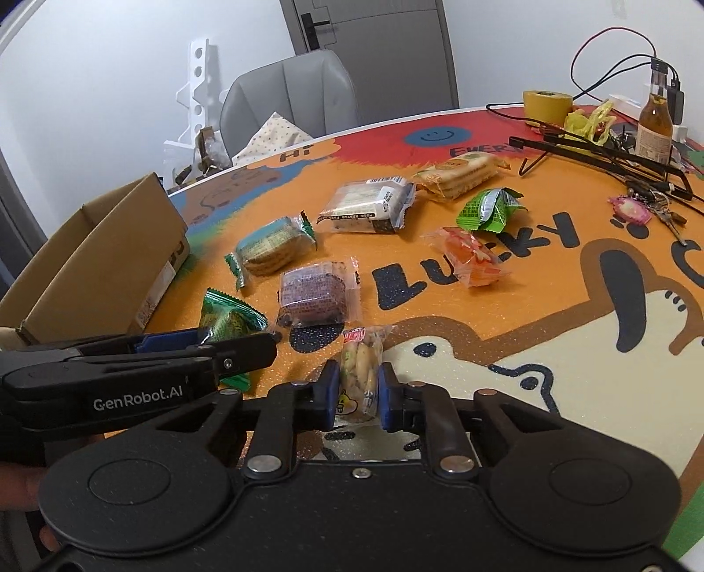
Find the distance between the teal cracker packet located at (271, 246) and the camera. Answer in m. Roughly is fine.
0.26 metres, roughly.
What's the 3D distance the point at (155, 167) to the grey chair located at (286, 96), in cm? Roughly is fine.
Straight line: 142 centimetres.
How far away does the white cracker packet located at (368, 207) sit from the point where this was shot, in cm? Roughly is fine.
26 centimetres from the camera.
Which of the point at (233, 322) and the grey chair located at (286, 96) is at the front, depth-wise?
The point at (233, 322), I think.
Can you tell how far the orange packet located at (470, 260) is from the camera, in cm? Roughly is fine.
Around 19 centimetres.
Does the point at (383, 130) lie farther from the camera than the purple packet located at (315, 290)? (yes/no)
yes
